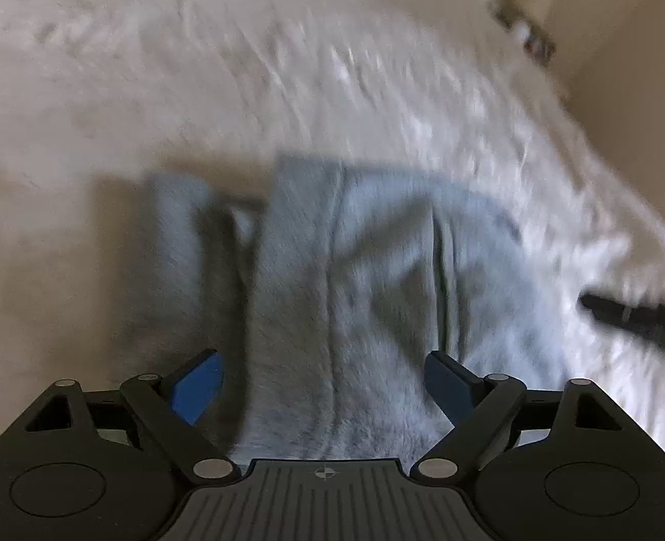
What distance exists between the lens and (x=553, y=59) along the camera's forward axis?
1466 millimetres

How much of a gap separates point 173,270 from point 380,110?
0.924 feet

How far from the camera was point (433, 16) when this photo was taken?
0.741 metres

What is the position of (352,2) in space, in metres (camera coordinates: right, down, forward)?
(0.038, -0.475, 0.548)

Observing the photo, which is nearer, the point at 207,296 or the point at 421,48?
the point at 207,296

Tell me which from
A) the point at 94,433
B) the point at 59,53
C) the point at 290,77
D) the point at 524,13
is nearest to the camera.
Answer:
the point at 94,433

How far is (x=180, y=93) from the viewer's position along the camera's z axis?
0.830 ft

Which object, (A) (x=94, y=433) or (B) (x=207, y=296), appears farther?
(B) (x=207, y=296)

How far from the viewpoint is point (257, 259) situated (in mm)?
183

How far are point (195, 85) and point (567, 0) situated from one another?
74.18 inches

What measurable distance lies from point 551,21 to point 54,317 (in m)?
2.042

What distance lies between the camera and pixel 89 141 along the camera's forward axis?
0.197 meters

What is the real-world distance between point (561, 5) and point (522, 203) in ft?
5.379

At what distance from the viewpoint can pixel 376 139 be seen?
329mm

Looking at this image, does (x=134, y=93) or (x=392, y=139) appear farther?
(x=392, y=139)

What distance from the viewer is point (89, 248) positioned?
0.166 metres

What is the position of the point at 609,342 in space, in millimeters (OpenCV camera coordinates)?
(334, 86, 359)

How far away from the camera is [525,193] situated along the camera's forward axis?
43.2 cm

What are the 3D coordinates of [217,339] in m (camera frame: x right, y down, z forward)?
(-0.054, 0.033, 0.171)

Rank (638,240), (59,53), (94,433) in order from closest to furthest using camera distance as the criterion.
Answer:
1. (94,433)
2. (59,53)
3. (638,240)

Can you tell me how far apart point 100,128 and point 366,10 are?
55.0 cm

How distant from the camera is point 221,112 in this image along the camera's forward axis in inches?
10.25

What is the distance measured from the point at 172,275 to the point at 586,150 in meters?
0.966
